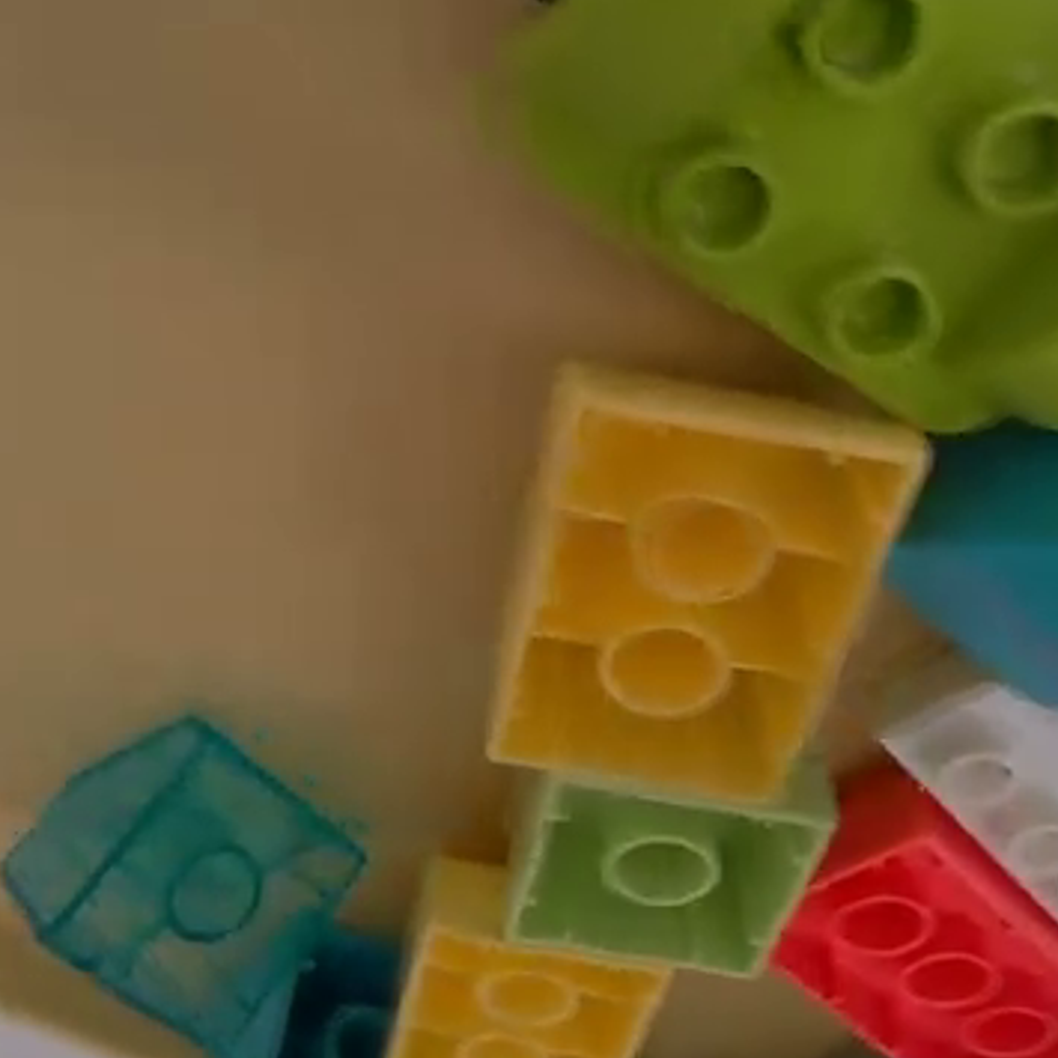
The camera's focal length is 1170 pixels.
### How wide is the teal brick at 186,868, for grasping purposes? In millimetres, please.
44 millimetres

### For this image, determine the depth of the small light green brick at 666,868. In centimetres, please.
14.0 centimetres

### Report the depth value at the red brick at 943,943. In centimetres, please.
15.9 centimetres

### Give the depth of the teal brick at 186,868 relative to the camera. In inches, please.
6.3 inches

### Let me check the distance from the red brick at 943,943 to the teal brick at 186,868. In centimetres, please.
10.5 centimetres

